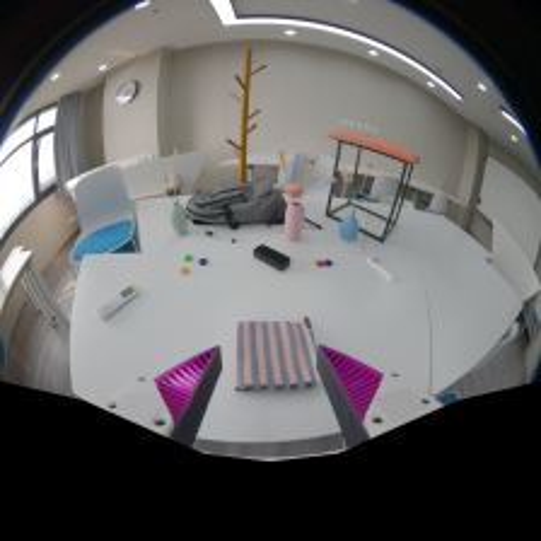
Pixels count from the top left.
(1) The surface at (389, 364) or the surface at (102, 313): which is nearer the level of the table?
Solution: surface at (389, 364)
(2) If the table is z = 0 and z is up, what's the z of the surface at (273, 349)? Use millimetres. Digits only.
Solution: 16
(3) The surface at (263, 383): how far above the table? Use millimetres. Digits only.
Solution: 23
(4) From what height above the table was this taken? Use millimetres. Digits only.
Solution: 447
